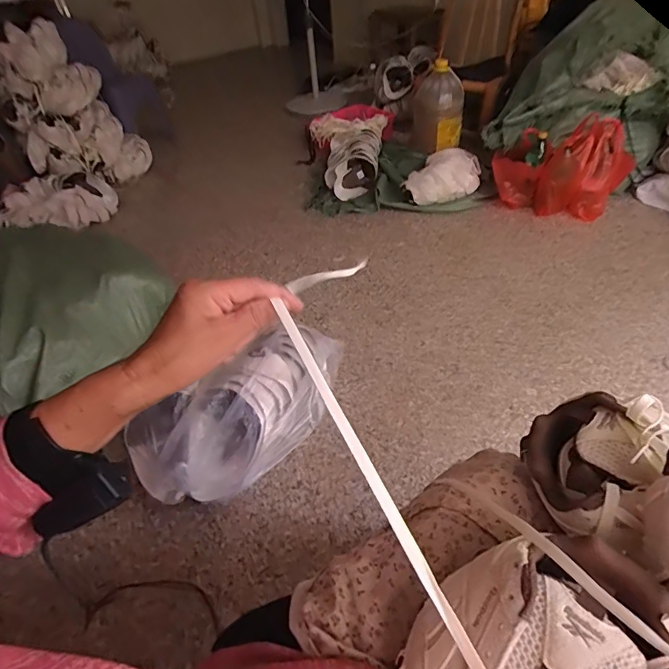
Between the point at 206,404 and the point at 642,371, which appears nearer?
the point at 206,404

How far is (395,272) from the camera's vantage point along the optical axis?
1.39 metres

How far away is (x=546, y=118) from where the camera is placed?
1.56 metres

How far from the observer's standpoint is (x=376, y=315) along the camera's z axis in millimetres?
1252

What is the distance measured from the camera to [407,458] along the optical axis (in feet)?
3.06

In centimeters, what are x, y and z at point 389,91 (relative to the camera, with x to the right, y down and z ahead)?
(26.0, -116.0, 215.0)

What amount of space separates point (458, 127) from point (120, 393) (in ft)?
5.91

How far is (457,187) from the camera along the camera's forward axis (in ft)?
5.30

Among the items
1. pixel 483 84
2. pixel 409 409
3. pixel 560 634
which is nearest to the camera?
pixel 560 634

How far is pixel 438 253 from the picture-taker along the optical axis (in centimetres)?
143.7

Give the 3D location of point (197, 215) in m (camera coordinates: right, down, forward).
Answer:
(-0.472, -0.409, 1.552)

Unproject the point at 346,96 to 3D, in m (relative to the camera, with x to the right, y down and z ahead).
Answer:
(0.066, -1.365, 2.588)

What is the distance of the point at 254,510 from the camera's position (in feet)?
2.91

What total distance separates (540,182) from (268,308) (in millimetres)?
1429

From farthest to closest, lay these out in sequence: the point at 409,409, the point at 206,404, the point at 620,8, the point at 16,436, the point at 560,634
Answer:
the point at 620,8
the point at 409,409
the point at 206,404
the point at 16,436
the point at 560,634

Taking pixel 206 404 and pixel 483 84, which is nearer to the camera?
pixel 206 404

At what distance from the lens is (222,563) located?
0.82m

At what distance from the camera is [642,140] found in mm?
1572

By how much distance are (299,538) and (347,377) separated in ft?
1.27

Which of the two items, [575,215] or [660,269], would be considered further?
[575,215]

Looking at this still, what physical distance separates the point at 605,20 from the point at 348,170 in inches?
38.82

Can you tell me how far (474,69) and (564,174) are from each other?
760 mm

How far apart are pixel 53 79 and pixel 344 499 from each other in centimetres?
135.6
